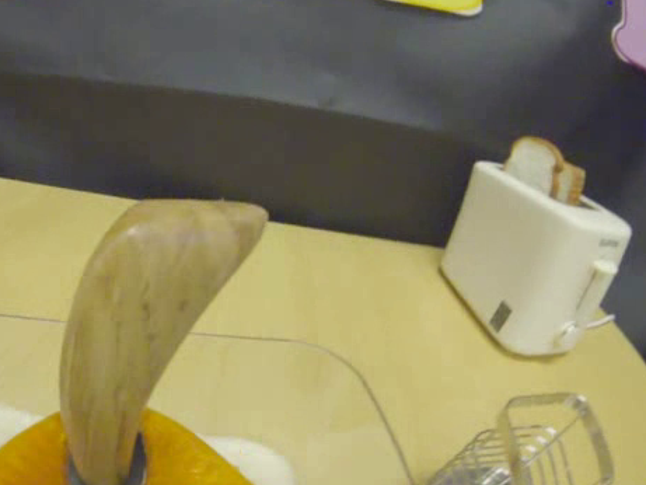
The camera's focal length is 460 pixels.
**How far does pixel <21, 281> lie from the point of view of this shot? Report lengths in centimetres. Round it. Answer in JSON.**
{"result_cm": 35}

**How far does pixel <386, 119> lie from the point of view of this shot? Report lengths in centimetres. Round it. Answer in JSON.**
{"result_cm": 60}

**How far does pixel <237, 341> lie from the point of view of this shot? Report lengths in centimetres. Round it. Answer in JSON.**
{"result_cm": 36}

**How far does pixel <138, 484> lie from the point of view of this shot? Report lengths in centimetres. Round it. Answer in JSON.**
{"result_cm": 9}

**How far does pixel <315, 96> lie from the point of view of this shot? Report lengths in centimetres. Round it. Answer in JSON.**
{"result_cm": 59}

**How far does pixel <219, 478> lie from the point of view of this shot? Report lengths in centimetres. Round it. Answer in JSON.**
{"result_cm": 10}

